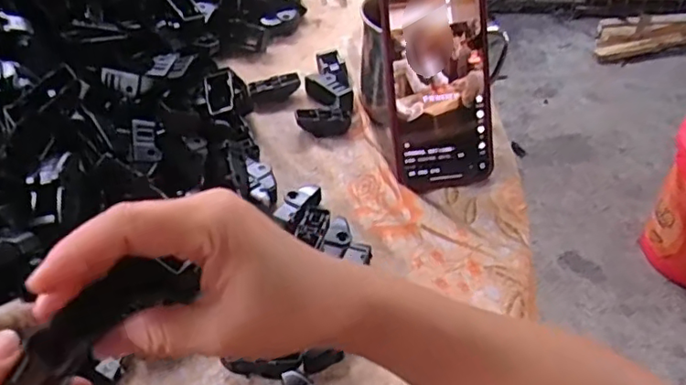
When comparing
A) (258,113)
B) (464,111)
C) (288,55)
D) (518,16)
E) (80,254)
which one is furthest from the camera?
(518,16)

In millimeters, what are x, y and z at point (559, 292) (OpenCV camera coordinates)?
(450, 208, 1186)

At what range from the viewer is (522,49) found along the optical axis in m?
1.487

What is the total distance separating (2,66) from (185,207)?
0.891 ft

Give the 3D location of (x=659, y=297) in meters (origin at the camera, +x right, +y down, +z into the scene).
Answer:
(0.655, 0.218, 1.179)

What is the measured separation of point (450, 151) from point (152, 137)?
21.0cm

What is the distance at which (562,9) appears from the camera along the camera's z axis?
153.1 centimetres

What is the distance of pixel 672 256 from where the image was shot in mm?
1155

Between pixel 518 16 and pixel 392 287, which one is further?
pixel 518 16

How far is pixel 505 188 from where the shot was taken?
1.406 ft

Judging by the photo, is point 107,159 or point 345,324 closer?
point 345,324

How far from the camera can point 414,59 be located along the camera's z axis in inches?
16.06

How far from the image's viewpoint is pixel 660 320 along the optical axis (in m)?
1.157

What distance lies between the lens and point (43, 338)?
0.222 m

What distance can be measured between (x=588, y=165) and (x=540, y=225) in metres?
0.216

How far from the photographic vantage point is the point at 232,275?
227 mm

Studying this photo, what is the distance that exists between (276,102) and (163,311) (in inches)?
11.62

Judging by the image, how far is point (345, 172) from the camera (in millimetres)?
440

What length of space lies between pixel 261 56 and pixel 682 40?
1156mm

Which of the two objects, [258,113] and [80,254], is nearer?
[80,254]

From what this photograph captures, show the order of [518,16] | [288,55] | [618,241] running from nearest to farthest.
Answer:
[288,55] < [618,241] < [518,16]

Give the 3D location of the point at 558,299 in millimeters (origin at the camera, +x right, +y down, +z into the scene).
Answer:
(445, 221, 1177)

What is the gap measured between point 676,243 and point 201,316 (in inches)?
44.66
